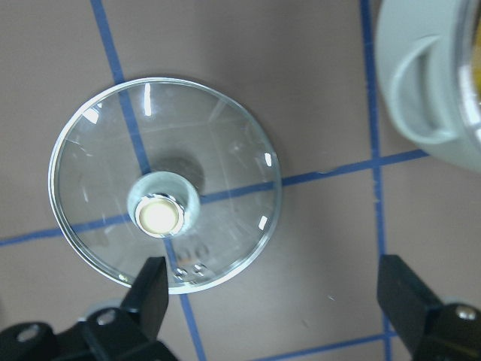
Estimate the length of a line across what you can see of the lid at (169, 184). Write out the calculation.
Real span ≈ 23.7 cm
Endpoints: (50, 163), (280, 205)
Span in the image = √((280 - 50)² + (205 - 163)²) = 234 px
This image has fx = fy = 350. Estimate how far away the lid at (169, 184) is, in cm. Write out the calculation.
Distance from the camera = focal length × real span / span in the image = 350 × 23.7 / 234 = 35.4 cm
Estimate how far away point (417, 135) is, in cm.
24.6
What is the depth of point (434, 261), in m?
0.422
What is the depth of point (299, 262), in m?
0.409
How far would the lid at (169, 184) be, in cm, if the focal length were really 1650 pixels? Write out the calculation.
Distance from the camera = focal length × real span / span in the image = 1650 × 23.7 / 234 = 167.1 cm
